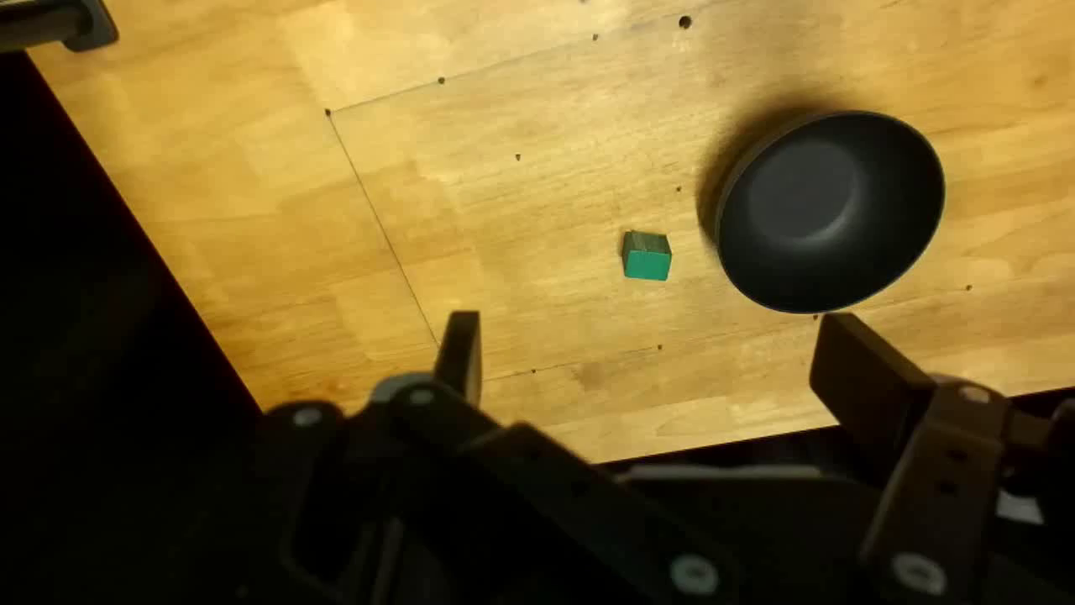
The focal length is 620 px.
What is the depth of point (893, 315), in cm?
59.8
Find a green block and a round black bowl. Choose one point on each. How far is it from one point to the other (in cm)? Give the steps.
Green block: pixel (647, 253), depth ≈ 54.3 cm
Round black bowl: pixel (830, 202), depth ≈ 54.1 cm
Difference in the image plane ≈ 16.5 cm
Depth difference = 54.3 - 54.1 = 0.2 cm
Distance = √(difference in the image plane² + depth difference²) = √(16.5² + 0.2²) = 16.5 cm
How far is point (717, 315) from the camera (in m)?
0.608
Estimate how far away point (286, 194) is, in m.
0.575
